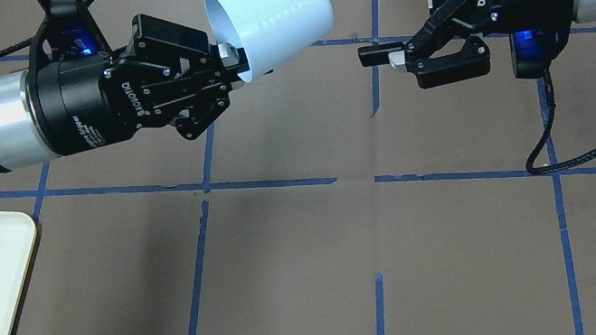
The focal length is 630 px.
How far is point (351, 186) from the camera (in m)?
0.882
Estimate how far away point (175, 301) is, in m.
0.829
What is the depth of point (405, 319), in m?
0.800
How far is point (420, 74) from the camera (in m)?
0.498
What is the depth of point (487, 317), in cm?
79.8
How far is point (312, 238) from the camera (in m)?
0.855
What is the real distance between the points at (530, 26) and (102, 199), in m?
0.654
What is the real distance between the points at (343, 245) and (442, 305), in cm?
15.3
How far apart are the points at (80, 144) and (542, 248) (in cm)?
57.5
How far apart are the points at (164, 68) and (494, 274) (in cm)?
50.2
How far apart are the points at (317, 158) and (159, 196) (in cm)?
23.0
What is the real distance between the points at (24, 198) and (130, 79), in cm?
51.1
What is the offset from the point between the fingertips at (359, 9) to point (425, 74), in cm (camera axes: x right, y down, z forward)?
5.2, 6.2, -3.9
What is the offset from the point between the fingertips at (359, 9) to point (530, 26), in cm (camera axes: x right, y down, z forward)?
13.7, 2.3, -3.2
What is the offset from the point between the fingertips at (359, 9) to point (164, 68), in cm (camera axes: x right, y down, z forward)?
-15.5, 5.6, -3.4
